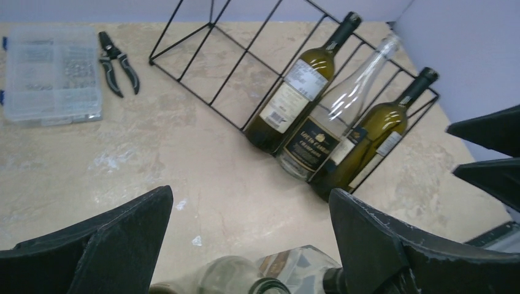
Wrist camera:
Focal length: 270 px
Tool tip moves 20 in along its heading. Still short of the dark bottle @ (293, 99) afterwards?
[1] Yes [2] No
[2] No
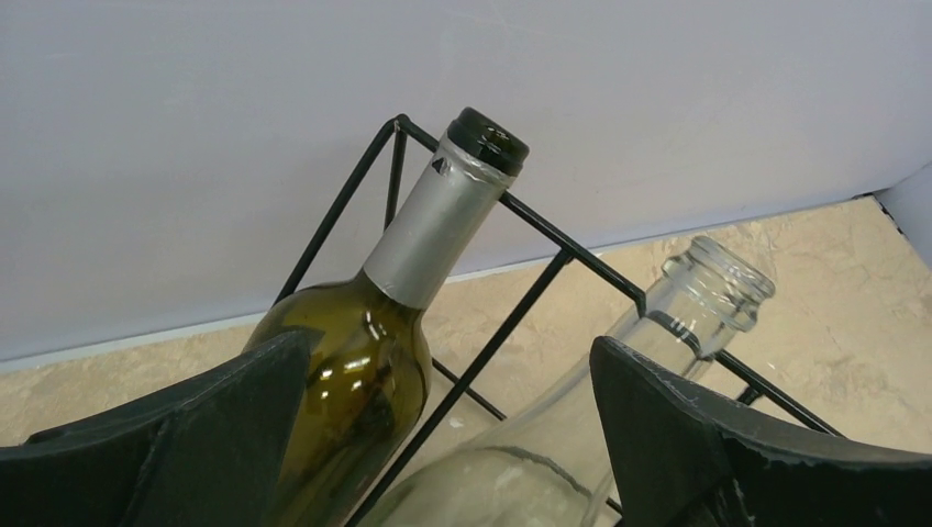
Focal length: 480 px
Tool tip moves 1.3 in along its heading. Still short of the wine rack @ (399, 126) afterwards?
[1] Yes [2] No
[1] Yes
